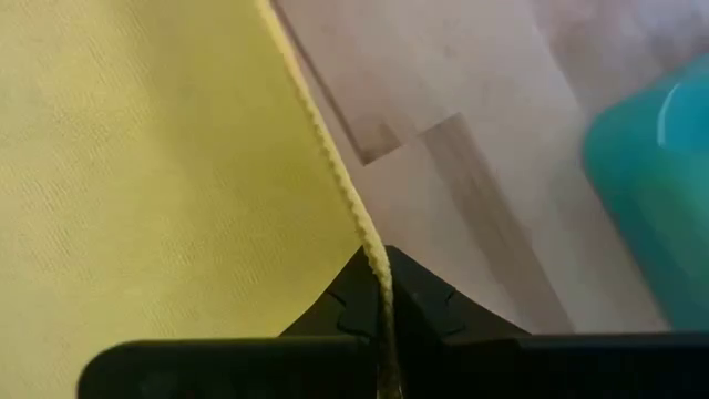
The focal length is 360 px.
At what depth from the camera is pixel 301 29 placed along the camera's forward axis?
14.4 cm

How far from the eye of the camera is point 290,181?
0.142 m

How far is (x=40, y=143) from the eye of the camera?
0.448 feet

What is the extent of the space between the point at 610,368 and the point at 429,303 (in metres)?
0.035

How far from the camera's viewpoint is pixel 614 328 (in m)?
0.151

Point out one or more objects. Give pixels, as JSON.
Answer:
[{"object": "green bin", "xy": [655, 190]}]

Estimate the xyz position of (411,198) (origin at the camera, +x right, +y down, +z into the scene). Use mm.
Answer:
(24, 0, 148)

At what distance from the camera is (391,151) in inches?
5.77

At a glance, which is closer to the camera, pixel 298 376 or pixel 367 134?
pixel 298 376

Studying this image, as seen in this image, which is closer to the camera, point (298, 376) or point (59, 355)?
point (298, 376)

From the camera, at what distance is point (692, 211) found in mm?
116

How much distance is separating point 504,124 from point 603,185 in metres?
0.047

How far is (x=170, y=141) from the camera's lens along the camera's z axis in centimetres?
13.8

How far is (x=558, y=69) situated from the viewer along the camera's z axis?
14.5cm

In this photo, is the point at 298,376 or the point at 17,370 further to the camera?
the point at 17,370

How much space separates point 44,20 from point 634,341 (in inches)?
7.54

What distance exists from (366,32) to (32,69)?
127 mm

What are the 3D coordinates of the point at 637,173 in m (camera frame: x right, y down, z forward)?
(0.101, -0.009, 0.127)
